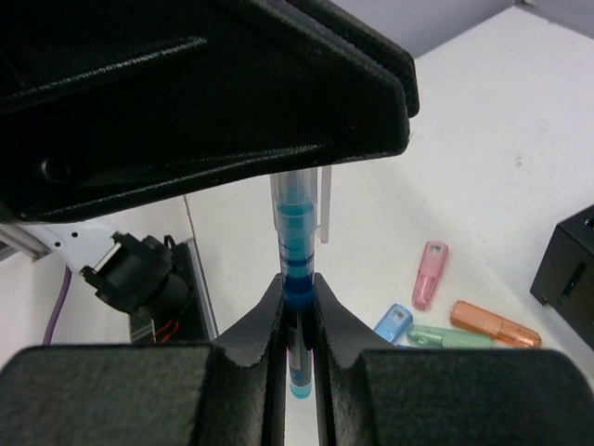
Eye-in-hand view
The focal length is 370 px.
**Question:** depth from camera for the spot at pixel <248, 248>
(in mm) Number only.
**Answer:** 545

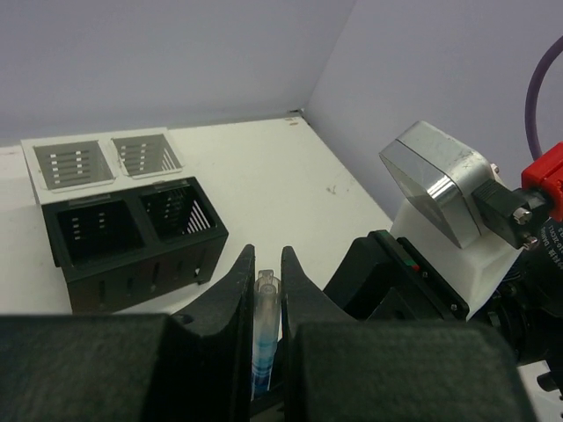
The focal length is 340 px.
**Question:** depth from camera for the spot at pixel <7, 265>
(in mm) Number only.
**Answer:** 447

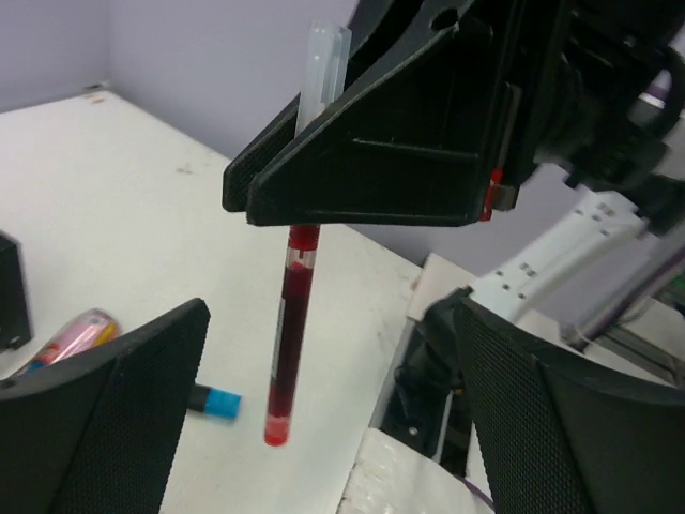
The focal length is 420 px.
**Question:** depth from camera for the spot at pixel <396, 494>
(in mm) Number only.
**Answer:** 426

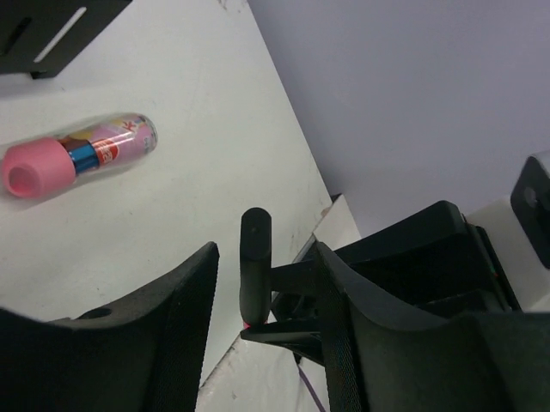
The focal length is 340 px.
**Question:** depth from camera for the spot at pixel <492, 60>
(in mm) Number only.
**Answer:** 571

